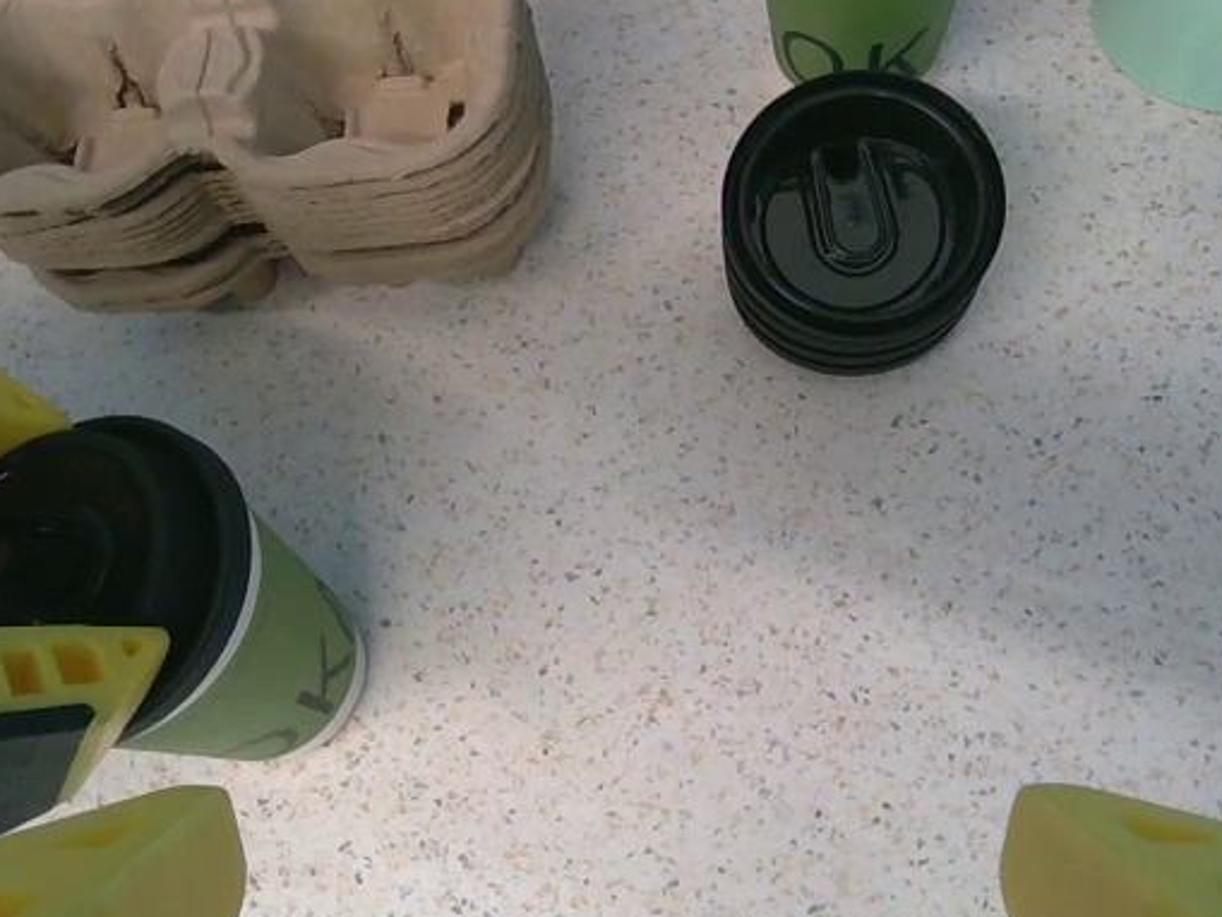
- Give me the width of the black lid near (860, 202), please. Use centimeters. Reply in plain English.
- 8.8 cm
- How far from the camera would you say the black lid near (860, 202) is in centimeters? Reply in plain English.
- Estimated at 31.8 cm.
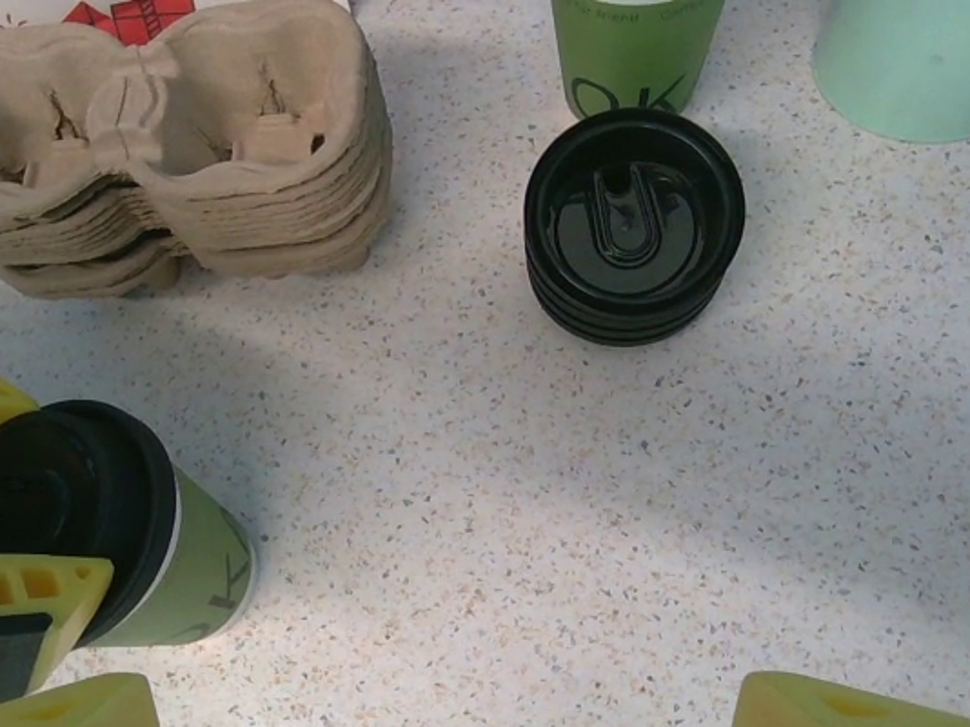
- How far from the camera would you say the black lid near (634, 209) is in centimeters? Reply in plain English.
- Estimated at 31.0 cm.
